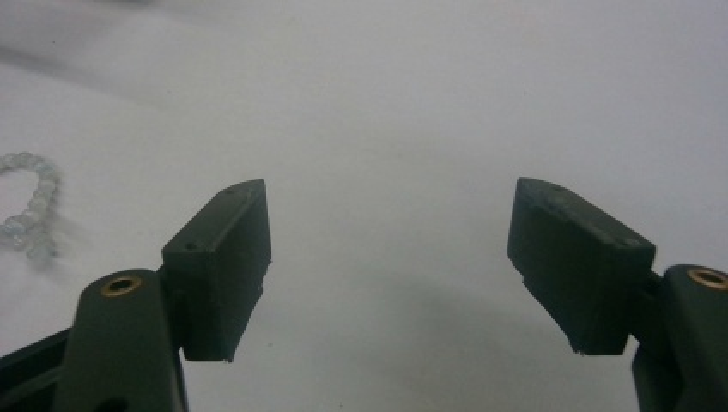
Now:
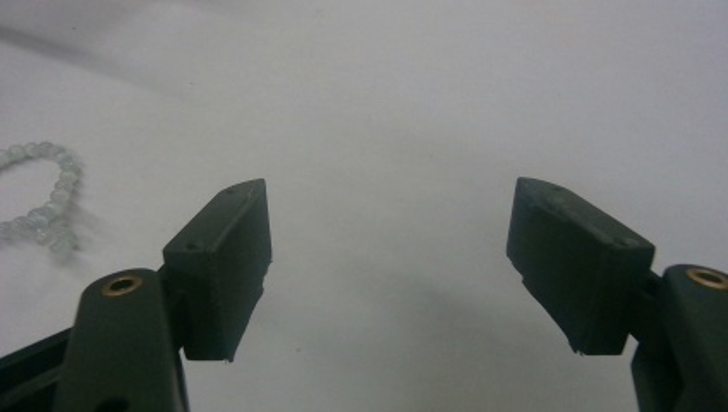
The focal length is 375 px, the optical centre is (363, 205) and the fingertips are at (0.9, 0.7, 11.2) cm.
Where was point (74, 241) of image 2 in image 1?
[52, 247]
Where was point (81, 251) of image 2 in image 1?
[59, 257]
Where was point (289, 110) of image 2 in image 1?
[267, 116]
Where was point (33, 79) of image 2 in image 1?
[12, 92]
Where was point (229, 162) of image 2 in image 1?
[207, 167]
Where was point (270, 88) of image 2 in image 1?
[248, 95]
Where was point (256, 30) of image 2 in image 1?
[234, 38]
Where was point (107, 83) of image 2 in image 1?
[85, 94]
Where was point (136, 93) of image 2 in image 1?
[114, 103]
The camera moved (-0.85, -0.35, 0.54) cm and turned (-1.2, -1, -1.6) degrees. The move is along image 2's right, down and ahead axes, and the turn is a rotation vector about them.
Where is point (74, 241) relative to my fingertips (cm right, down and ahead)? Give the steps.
In image 1: (52, 247)
Lens distortion: small
With the camera's turn undone = (52, 247) rotated by (1.2, 1, 1.6) degrees = (63, 230)
Shift in x = 63 - 74 = -11 px
Pixels from centre = 63 - 363 = -300 px
Depth = (focal length · move right - pixels from centre · move ahead) / shift = (375 · (-0.85) - (-300) · 0.54) / (-11) = (-318.75 - (-162)) / (-11) = -156.75 / (-11) = 14.2 cm
Right of the camera ≈ -11.1 cm
Down from the camera ≈ 1.4 cm
Offset = (right, down, depth) - fingertips = (-11.1, 1.4, 14.2) - (0.9, 0.7, 11.2) = (-12.0, 0.7, 3.0) cm
Between the fingers? no
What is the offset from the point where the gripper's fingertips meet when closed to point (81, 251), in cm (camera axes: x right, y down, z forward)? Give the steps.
In image 1: (59, 257)
Lens distortion: small
With the camera's turn undone = (59, 257) rotated by (1.2, 1, 1.6) degrees = (69, 240)
Shift in x = 69 - 81 = -12 px
Pixels from centre = 69 - 363 = -294 px
Depth = (focal length · move right - pixels from centre · move ahead) / shift = (375 · (-0.85) - (-294) · 0.54) / (-12) = (-318.75 - (-158.76)) / (-12) = -159.99 / (-12) = 13.3 cm
Right of the camera = (x - centre x) · depth / focal length = (81 - 363) · 13.3 / 375 = -10.0 cm
Down from the camera = (y - centre y) · depth / focal length = (251 - 205) · 13.3 / 375 = 1.6 cm
Offset = (right, down, depth) - fingertips = (-10.0, 1.6, 13.3) - (0.9, 0.7, 11.2) = (-10.9, 0.9, 2.1) cm
Between the fingers? no
